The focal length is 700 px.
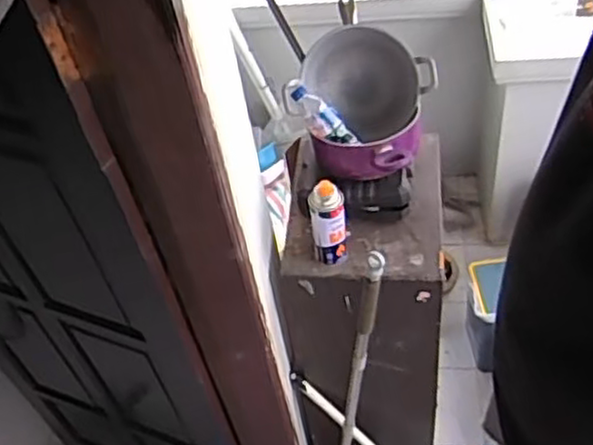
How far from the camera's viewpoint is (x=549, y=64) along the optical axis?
235.4cm

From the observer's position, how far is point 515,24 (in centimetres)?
247.7

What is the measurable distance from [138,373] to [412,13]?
5.407 feet

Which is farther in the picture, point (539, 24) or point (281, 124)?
point (281, 124)

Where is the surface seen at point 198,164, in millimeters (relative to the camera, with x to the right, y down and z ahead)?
(-158, -93, 1136)

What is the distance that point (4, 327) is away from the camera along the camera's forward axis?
5.870ft

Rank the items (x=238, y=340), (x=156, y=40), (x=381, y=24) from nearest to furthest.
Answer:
(x=156, y=40) < (x=238, y=340) < (x=381, y=24)

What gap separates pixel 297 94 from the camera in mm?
1441

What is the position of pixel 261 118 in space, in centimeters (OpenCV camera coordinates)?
(-14.1, -42.6, 286.7)

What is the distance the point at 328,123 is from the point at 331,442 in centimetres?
97.7

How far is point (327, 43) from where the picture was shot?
4.816 feet

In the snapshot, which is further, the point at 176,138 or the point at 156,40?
the point at 176,138

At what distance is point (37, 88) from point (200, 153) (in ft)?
0.84

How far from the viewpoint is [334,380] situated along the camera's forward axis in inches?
65.25

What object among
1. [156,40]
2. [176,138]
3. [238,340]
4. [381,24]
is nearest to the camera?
[156,40]

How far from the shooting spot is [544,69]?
236.6 centimetres

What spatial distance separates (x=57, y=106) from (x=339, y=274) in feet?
2.07

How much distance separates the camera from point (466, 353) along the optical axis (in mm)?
2607

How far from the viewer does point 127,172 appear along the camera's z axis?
43.02 inches

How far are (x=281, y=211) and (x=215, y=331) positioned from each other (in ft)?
4.45

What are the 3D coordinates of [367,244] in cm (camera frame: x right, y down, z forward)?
(15.0, 4.7, 147.6)

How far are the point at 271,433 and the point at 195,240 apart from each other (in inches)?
31.53

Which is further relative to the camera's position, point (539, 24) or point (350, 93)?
point (539, 24)
